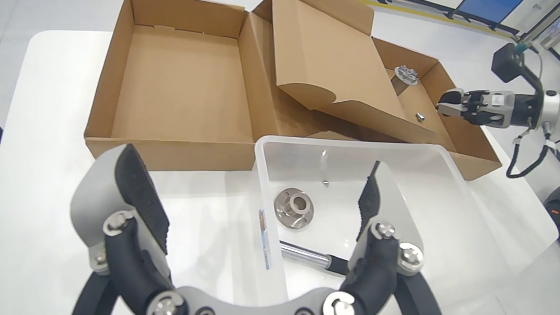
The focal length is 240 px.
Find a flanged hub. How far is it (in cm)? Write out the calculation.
Pixel: (295, 207)
Edge pixels: (278, 193), (308, 223)
Size in pixels = √((308 − 278)² + (223 − 193)²) = 42 px
Real size ≈ 5.7 cm
Distance = focal length × real size / size in pixels = 240 × 5.7 / 42 = 32.6 cm
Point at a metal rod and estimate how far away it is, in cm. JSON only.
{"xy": [308, 259], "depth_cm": 29.7}
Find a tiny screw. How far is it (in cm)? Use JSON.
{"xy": [420, 117], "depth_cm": 52.3}
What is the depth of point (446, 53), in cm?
223.8
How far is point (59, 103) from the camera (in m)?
0.34
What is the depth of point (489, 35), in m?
2.95
